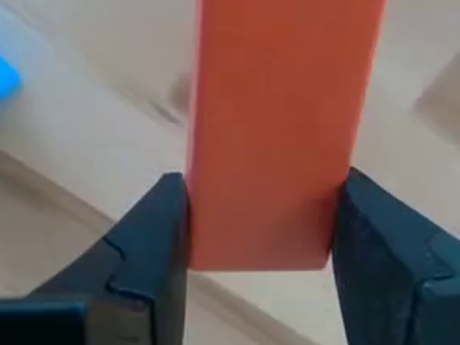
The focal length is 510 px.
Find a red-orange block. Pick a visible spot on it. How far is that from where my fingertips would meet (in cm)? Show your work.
Where the fingertips would meet: pixel (252, 193), depth ≈ 10.9 cm
Red-orange block: pixel (292, 10), depth ≈ 8.0 cm
Forward = object depth - fingertip depth = 8.0 - 10.9 = -2.9 cm
Right of the fingertips ≈ 0.3 cm
Down from the fingertips ≈ -3.3 cm
Straight-line distance = √(forward² + right² + down²) = √((-2.9)² + 0.3² + (-3.3)²) = 4.4 cm
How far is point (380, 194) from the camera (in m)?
0.091
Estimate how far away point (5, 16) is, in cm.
15.0
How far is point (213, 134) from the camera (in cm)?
8.8
